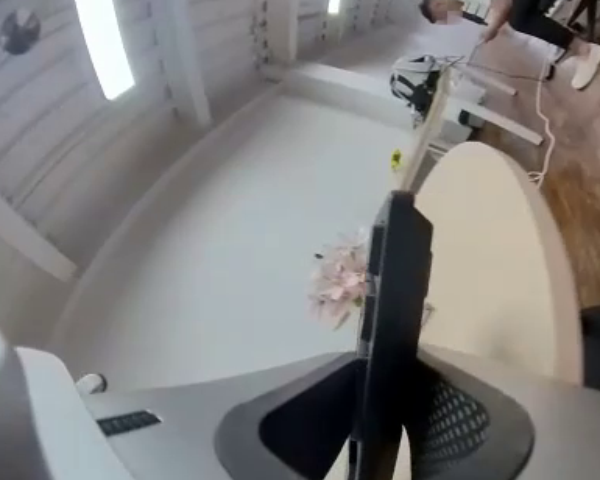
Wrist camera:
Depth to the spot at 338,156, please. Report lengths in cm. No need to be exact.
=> 215
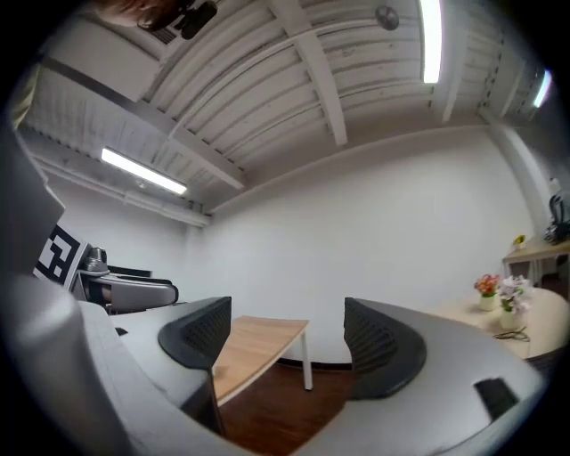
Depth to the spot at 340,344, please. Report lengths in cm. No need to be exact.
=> 114
